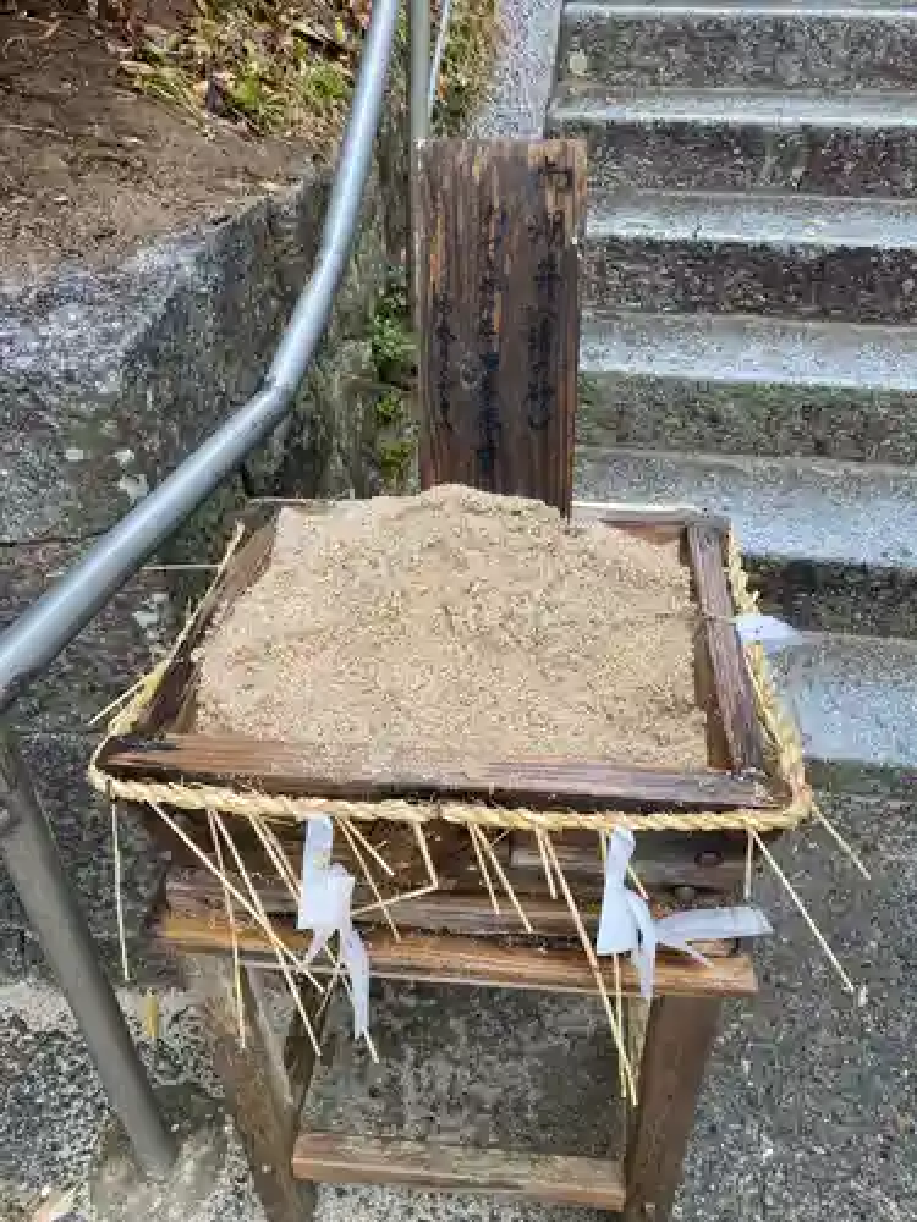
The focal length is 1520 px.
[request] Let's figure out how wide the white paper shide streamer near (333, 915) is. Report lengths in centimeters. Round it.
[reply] 4 cm
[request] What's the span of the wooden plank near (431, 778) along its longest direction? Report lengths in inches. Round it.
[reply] 20 in
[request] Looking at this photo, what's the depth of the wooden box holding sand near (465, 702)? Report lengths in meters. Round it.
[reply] 1.26 m
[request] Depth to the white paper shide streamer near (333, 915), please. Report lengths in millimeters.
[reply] 1224 mm
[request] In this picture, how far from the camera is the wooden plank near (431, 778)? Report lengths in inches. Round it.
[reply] 46 in
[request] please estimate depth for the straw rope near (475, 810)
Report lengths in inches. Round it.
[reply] 46 in
